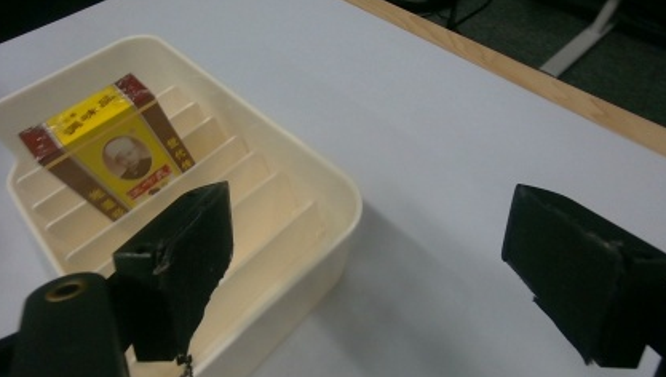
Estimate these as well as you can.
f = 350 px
**Pick the farther one: the surface at (286, 37) or the box @ (115, 150). Answer in a sentence.**
Looking at the surface at (286, 37) and the box @ (115, 150), the one further back is the surface at (286, 37).

**dist the surface at (476, 114) to the box @ (115, 150)? Answer in a sentence.**
The vector from the surface at (476, 114) to the box @ (115, 150) has a length of 29.3 centimetres.

**What's the camera depth reading for the surface at (170, 69)? Answer in a sentence.**
As far as I can tell, the surface at (170, 69) is 26.2 centimetres from the camera.

**What's the depth to the surface at (476, 114)? Answer in a sentence.**
The picture puts the surface at (476, 114) at a depth of 32.6 centimetres.

**dist the surface at (170, 69) to the surface at (283, 168)? Answer in a sentence.**
The direct distance between the surface at (170, 69) and the surface at (283, 168) works out to 12.7 centimetres.

**Could you estimate how far the surface at (658, 107) is from the camera? Answer in a sentence.**
The depth at the surface at (658, 107) is 124.5 centimetres.

**So how far away from us is the surface at (283, 168) in this picture? Answer in a sentence.**
The range from the camera to the surface at (283, 168) is 22.2 centimetres.

